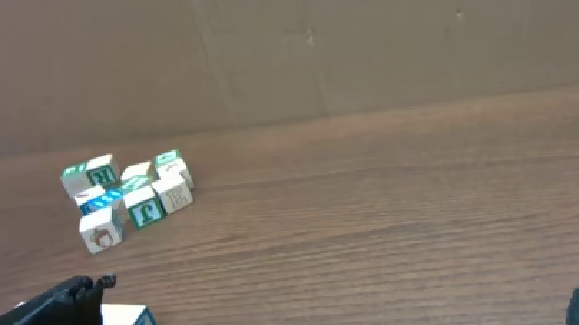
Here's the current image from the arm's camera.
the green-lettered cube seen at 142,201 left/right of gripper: left
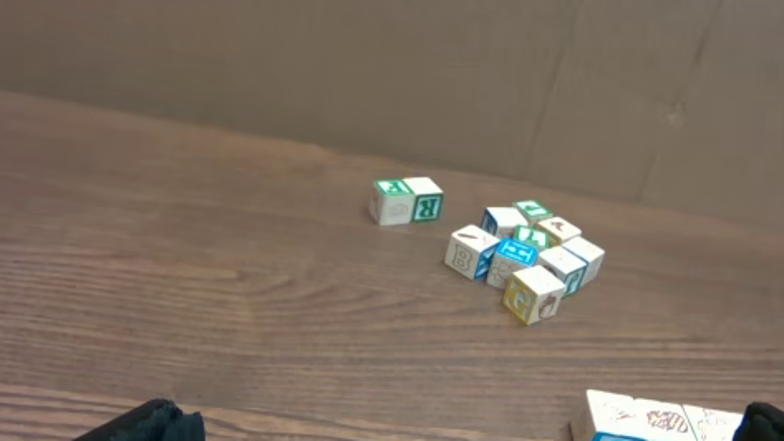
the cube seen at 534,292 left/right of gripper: right
